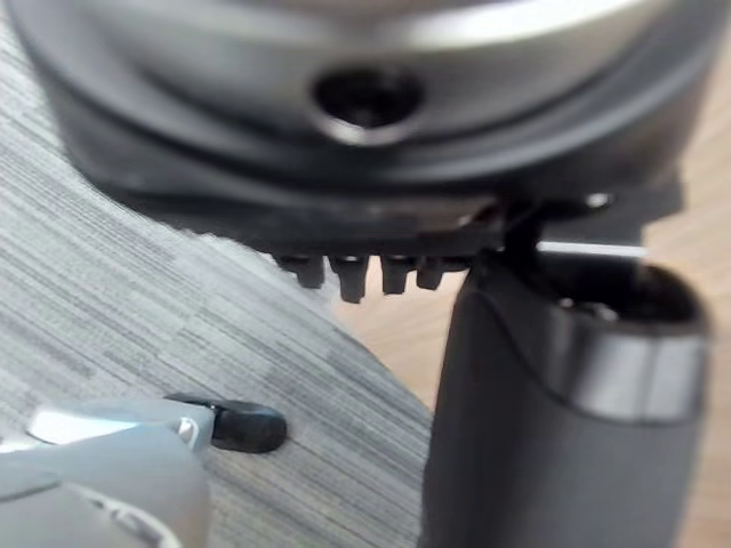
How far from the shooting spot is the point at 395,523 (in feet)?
1.84

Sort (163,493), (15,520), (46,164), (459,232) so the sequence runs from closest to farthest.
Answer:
(459,232) < (15,520) < (163,493) < (46,164)

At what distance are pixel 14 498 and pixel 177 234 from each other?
1.848ft

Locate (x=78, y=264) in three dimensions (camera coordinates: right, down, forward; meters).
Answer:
(-0.478, -0.056, 0.534)

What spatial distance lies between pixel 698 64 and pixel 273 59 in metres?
0.05

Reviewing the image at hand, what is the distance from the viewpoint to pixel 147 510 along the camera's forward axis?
162 mm

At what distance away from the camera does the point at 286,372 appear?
22.84 inches

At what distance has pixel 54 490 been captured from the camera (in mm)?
132

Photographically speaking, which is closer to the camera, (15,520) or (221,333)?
(15,520)

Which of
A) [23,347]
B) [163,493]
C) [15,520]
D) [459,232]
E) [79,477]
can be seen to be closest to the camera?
[459,232]

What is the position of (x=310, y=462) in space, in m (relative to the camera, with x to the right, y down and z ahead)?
(-0.114, 0.263, 0.549)

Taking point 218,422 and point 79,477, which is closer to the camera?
point 79,477

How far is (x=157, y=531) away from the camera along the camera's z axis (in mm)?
156

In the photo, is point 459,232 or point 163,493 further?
point 163,493

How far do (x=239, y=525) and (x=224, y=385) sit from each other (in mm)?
199

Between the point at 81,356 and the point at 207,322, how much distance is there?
0.17 meters

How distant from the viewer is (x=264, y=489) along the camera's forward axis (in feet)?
1.70

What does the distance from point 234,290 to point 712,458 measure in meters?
0.62

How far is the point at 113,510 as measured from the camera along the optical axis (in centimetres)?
14.3

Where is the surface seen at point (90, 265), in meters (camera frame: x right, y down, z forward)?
(-0.462, -0.054, 0.539)

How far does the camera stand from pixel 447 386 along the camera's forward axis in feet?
0.20

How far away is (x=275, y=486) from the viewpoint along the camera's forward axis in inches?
20.60

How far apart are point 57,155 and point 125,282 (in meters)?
0.27
